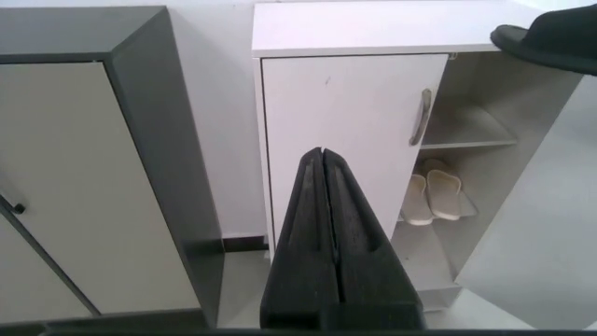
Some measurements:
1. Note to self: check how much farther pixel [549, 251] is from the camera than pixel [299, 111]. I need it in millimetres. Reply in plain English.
Estimated 153 millimeters.
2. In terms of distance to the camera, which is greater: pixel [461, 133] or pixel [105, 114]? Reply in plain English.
Pixel [461, 133] lies farther out.
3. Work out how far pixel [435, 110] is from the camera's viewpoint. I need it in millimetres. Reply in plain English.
It's roughly 584 millimeters from the lens.
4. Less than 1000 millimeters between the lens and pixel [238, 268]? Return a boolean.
True
